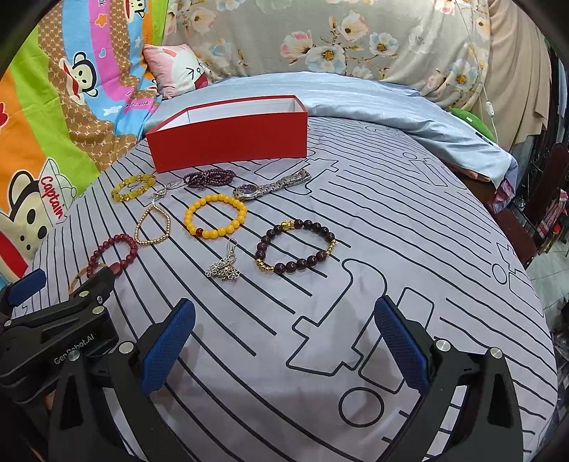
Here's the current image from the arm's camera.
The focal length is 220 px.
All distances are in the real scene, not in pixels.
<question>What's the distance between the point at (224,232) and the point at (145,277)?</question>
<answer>8.0 centimetres</answer>
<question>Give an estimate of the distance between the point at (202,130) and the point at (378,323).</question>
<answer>28.2 centimetres</answer>
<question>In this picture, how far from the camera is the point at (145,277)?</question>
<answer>15.5 centimetres</answer>
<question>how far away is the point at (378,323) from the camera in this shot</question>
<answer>10.9 centimetres</answer>
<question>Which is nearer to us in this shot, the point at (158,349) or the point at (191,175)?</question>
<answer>the point at (158,349)</answer>
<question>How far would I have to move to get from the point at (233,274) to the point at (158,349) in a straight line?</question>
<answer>9.1 centimetres</answer>
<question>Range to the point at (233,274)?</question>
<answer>15.6 centimetres</answer>
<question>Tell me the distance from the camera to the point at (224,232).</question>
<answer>18.7 centimetres</answer>
